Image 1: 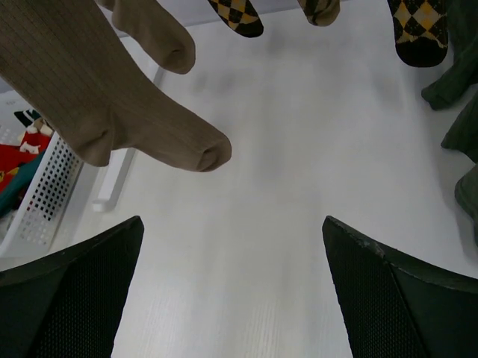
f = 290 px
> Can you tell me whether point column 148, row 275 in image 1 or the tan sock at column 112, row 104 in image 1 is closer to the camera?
The tan sock at column 112, row 104 in image 1, it seems.
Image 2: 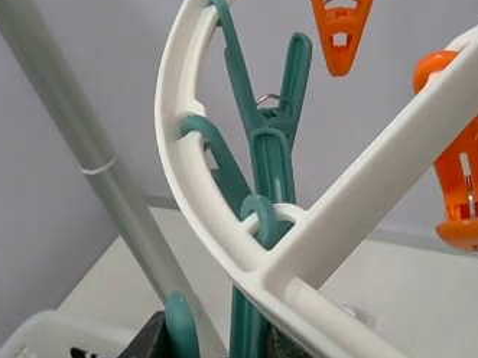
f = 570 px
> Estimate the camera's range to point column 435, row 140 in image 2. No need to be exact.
It's roughly 0.13 meters from the lens.
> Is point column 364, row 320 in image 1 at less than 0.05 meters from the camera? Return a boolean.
False
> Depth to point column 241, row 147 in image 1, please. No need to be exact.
Approximately 0.51 meters.
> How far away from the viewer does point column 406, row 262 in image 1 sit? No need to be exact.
0.09 meters, roughly.
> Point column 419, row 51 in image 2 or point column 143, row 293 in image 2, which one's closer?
Looks like point column 419, row 51 in image 2.
